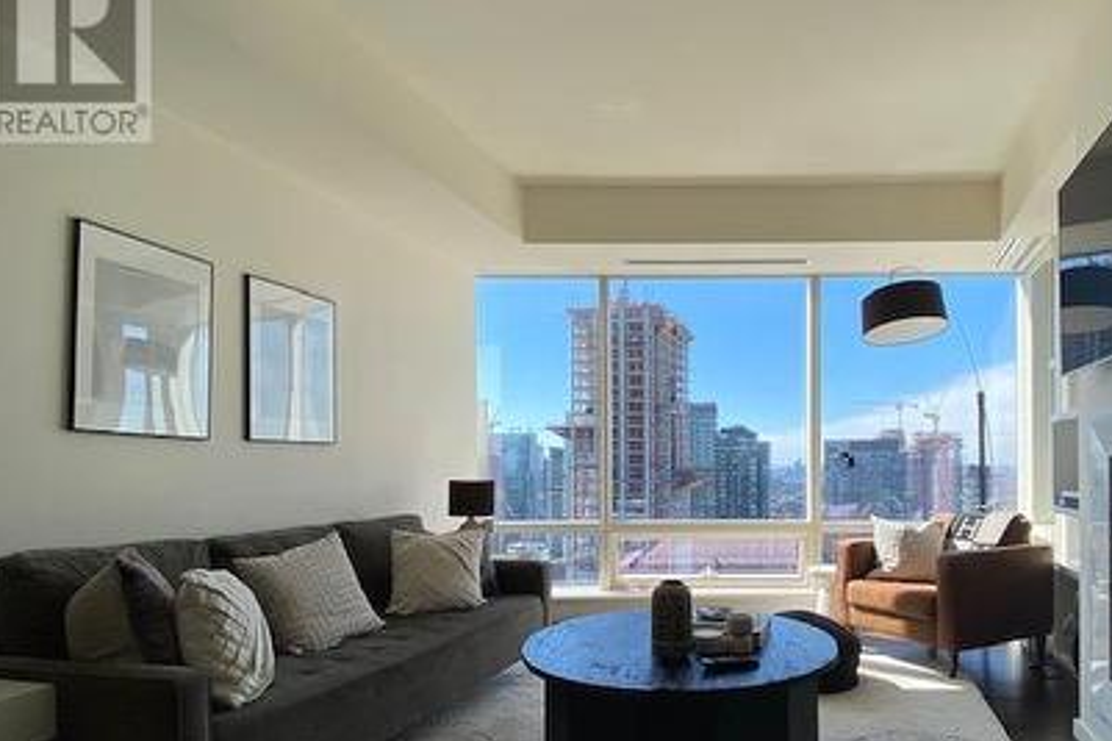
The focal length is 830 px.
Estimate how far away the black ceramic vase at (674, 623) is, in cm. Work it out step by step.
Opposite edges: (672, 578), (672, 668)
True size: about 30.8 cm
Size in pixels = 668 - 578 = 90 px
Depth = focal length * true size / size in pixels = 830 * 30.8 / 90 = 284.0 cm
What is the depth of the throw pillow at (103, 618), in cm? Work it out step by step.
Opposite edges: (112, 561), (112, 662)
True size: about 29.5 cm
Size in pixels = 662 - 561 = 101 px
Depth = focal length * true size / size in pixels = 830 * 29.5 / 101 = 242.4 cm
